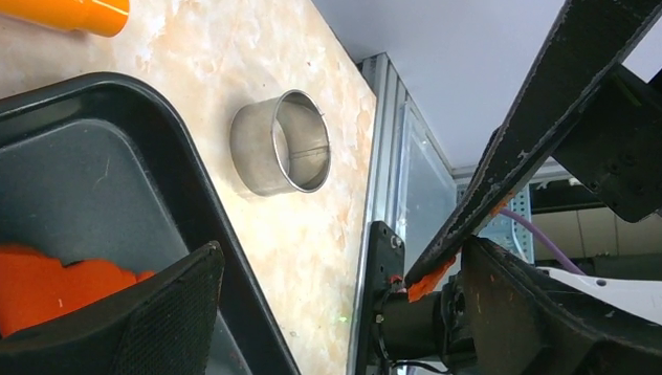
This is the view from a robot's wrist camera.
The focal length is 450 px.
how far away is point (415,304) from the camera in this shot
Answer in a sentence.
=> The depth of point (415,304) is 40.4cm.
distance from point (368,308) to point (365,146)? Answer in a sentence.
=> A straight line from point (368,308) to point (365,146) would be 16.6cm long.
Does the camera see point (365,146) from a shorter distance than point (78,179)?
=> no
